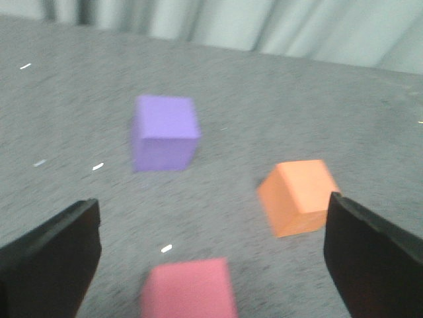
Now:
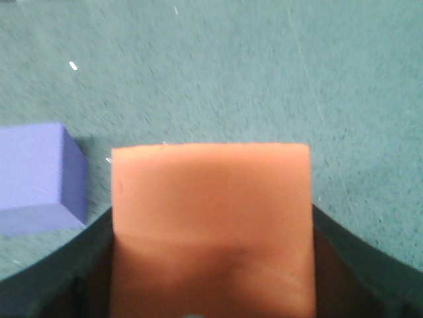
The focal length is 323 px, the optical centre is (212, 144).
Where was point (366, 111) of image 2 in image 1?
[335, 123]
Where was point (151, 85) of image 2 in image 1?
[208, 93]
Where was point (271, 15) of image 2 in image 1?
[272, 64]
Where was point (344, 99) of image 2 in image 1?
[322, 115]
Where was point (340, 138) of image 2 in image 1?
[324, 136]
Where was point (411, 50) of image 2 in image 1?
[352, 94]
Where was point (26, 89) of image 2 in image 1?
[126, 85]
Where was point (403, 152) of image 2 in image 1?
[359, 146]
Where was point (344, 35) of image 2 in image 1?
[315, 81]
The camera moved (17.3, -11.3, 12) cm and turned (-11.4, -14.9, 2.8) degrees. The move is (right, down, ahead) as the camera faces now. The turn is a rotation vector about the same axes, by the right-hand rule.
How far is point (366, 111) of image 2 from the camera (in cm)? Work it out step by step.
Same point in image 1: (335, 123)
Lens distortion: small
With the camera's turn undone = (335, 123) rotated by (11.4, 14.9, -2.8) degrees = (449, 38)
Shift in x = 449 - 366 = 83 px
Pixels from centre = 449 - 212 = 237 px
Depth = (focal length * move right - pixels from centre * move ahead) / shift = (323 * 17.3 - 237 * 12) / 83 = (5587.9 - 2844) / 83 = 2743.9 / 83 = 33.1 cm
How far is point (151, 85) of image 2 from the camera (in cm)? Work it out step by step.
Same point in image 1: (208, 93)
Lens distortion: small
With the camera's turn undone = (208, 93) rotated by (11.4, 14.9, -2.8) degrees = (292, 19)
Shift in x = 292 - 151 = 141 px
Pixels from centre = 292 - 212 = 80 px
Depth = (focal length * move right - pixels from centre * move ahead) / shift = (323 * 17.3 - 80 * 12) / 141 = (5587.9 - 960) / 141 = 4627.9 / 141 = 32.8 cm
